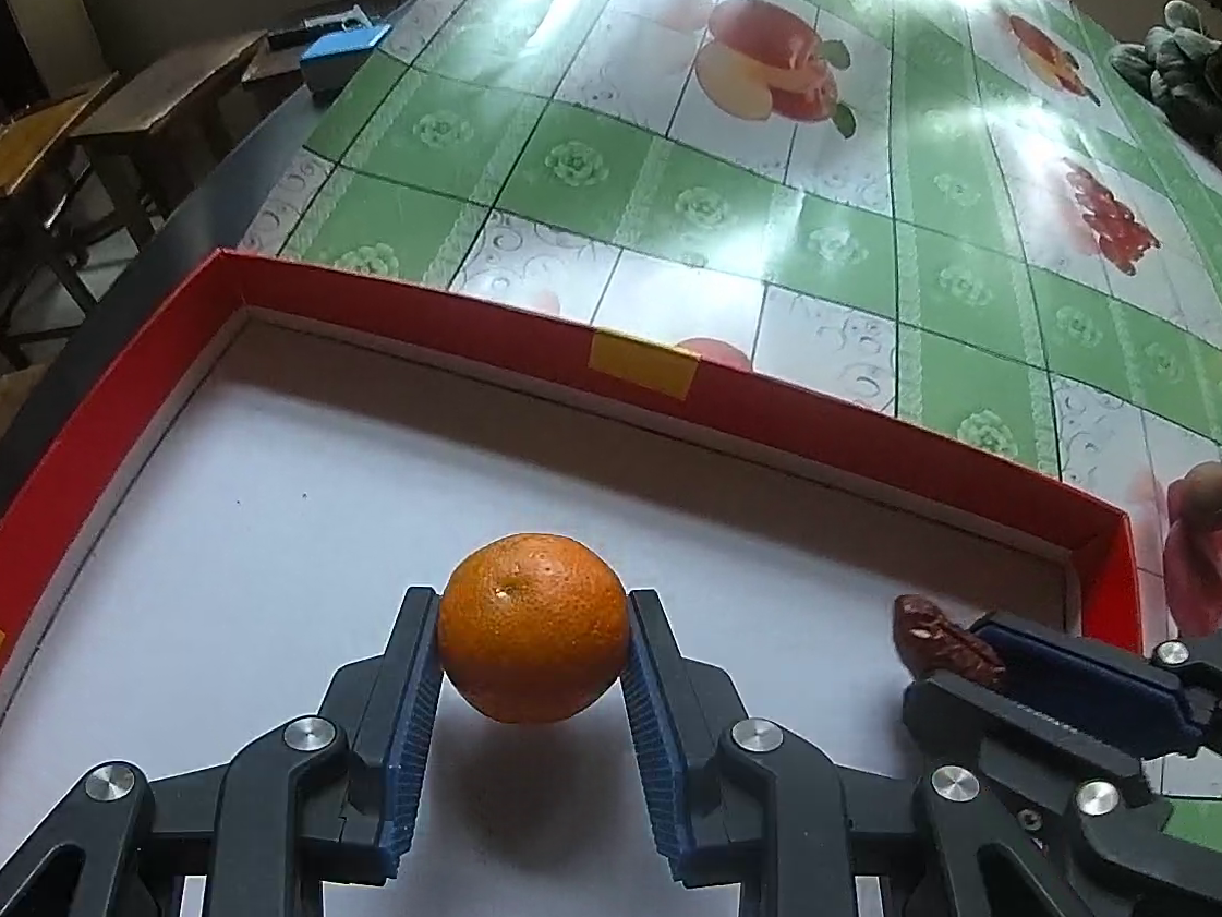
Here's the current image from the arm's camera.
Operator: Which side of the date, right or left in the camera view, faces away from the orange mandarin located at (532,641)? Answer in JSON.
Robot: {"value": "right"}
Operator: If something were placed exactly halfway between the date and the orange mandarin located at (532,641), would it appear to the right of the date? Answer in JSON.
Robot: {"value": "no"}
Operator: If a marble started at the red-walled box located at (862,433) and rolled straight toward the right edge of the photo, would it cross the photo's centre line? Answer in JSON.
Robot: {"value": "no"}
